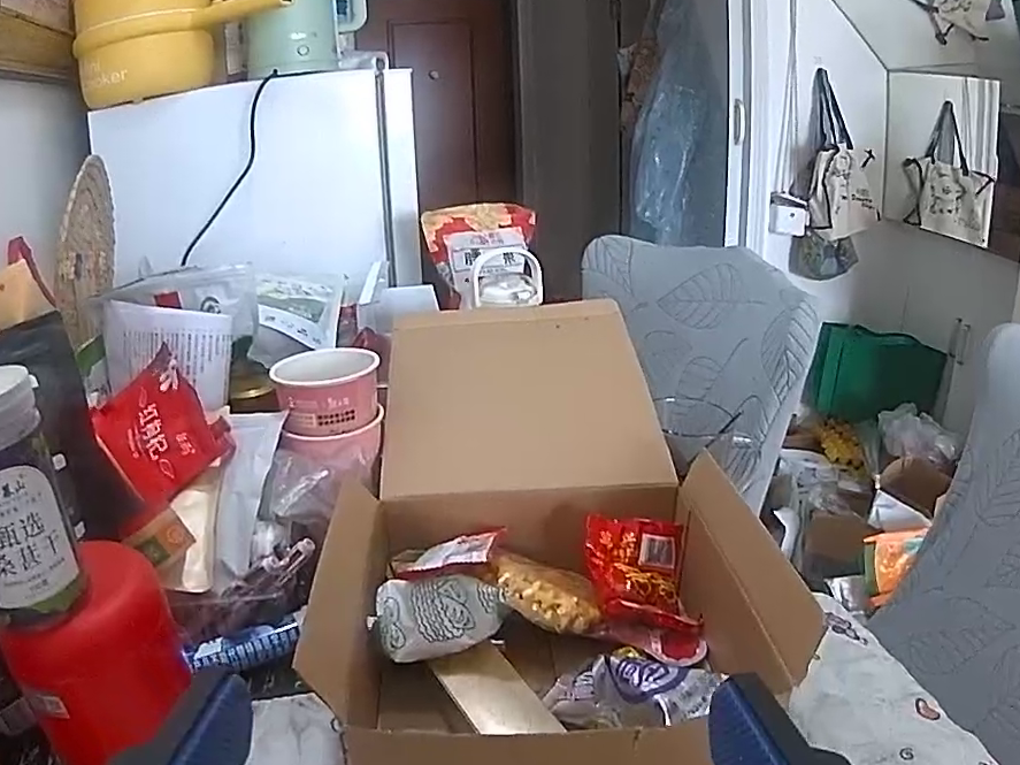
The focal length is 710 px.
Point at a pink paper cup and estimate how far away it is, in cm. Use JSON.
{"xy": [326, 389], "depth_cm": 51.0}
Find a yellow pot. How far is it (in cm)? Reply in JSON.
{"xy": [140, 25], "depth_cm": 76.3}
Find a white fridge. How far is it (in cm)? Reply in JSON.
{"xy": [319, 176], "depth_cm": 98.5}
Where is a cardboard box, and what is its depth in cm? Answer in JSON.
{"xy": [523, 426], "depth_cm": 57.6}
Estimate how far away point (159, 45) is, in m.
0.80
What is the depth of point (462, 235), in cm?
96.4
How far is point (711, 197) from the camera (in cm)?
194.3
